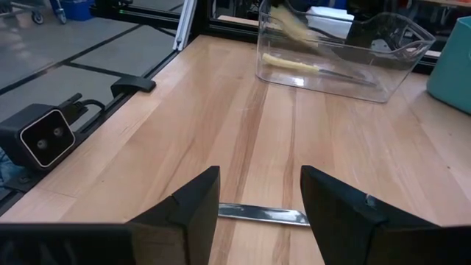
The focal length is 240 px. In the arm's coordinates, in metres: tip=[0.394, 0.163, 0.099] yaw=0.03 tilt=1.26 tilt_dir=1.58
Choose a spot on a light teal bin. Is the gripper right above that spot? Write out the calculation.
Light teal bin: pixel (449, 84)
Going straight down, the gripper lands: below the picture
Gap right in the picture ~ 0.340 m
Gap up in the picture ~ 0.278 m
Picture right, in the arm's axes = (cos(yaw), sin(yaw)) = (cos(0.03), sin(0.03)) = (1.000, 0.030)
Picture up, in the arm's axes = (-sin(yaw), cos(yaw)) = (-0.030, 1.000)
Move = gap right * picture right + gap up * picture up = 0.340 * (1.000, 0.030) + 0.278 * (-0.030, 1.000) = (0.332, 0.288) m
New position = tip + move = (0.394, 0.163) + (0.332, 0.288) = (0.726, 0.451) m
Distance to move = sqrt(0.332**2 + 0.288**2) = 0.440 m
Lined up (within 0.02 m)? 0.440 >= 0.02, so no
